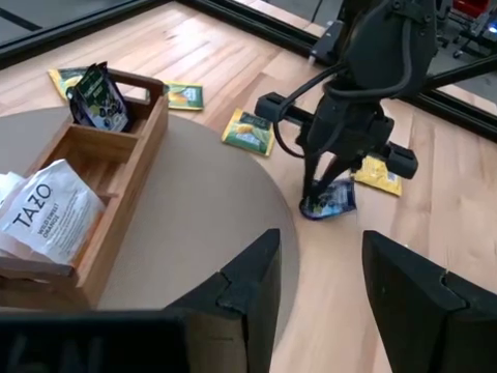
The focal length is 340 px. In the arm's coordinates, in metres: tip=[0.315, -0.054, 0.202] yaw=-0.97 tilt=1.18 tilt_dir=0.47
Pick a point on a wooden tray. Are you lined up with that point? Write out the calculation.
Wooden tray: pixel (118, 205)
Where the gripper would land if lowered vertically: below the image
Offset right in the image ~ -0.113 m
Offset up in the image ~ 0.126 m
Image right, in the arm's axes = (cos(yaw), sin(yaw)) = (cos(-0.97), sin(-0.97)) = (0.565, -0.825)
Image up, in the arm's axes = (-sin(yaw), cos(yaw)) = (0.825, 0.565)
Move = offset right * image right + offset up * image up = -0.113 * (0.565, -0.825) + 0.126 * (0.825, 0.565) = (0.040, 0.164) m
New position = tip + move = (0.315, -0.054) + (0.040, 0.164) = (0.355, 0.110) m
Distance to move = sqrt(0.040**2 + 0.164**2) = 0.169 m
Lined up (within 0.02 m)? 0.169 >= 0.02, so no
